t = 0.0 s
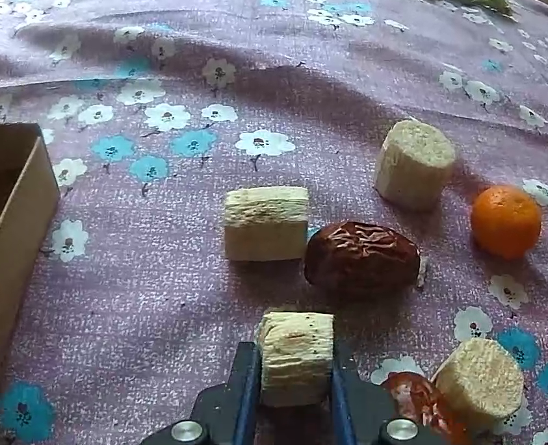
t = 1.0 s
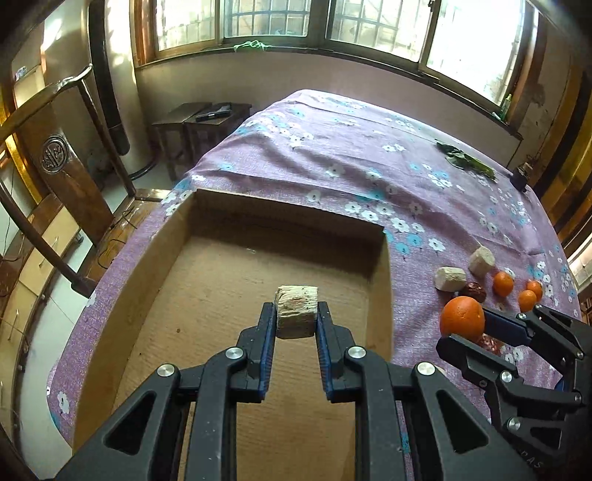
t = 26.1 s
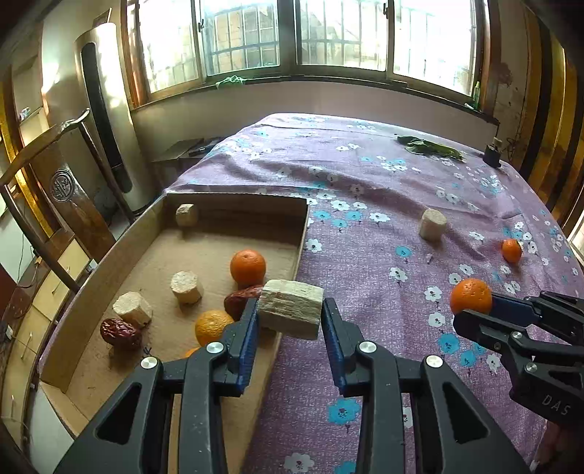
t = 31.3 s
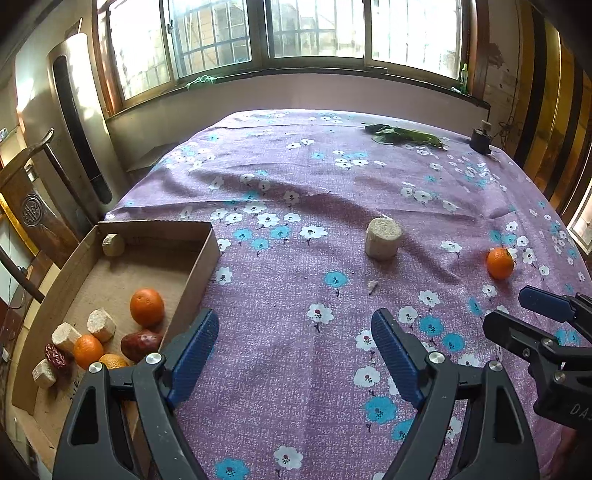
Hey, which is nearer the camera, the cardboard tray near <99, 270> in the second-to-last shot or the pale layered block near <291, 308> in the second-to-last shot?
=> the pale layered block
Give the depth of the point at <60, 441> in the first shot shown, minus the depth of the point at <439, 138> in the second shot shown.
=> -38.1 centimetres
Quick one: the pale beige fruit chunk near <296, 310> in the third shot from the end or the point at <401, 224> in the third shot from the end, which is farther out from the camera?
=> the point at <401, 224> in the third shot from the end
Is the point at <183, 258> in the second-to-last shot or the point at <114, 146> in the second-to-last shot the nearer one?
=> the point at <183, 258> in the second-to-last shot
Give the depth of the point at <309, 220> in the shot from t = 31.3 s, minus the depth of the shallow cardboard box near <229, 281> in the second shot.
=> 5.6 centimetres
